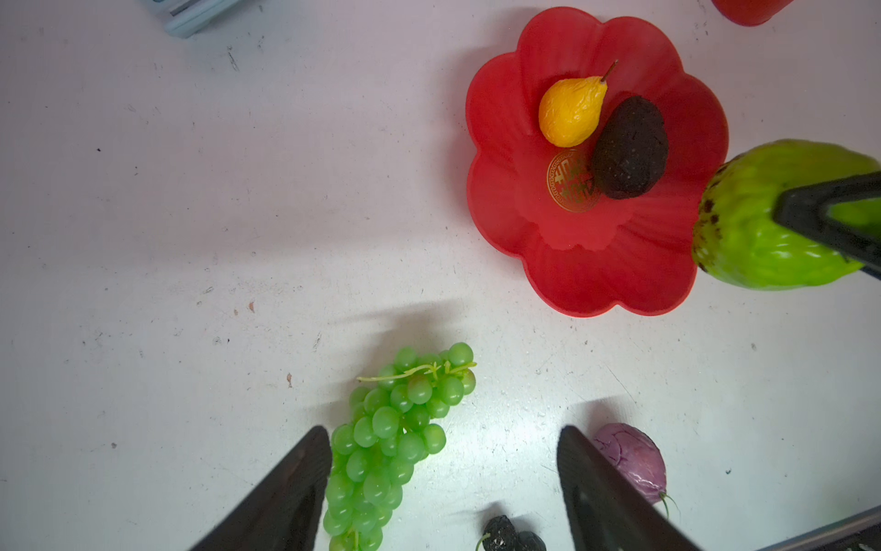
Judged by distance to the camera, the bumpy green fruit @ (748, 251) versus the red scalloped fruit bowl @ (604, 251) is closer.
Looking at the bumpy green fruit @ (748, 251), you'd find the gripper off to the left in this shot.
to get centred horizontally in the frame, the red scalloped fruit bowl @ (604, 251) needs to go left.
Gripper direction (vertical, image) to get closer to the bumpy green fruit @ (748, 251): up.
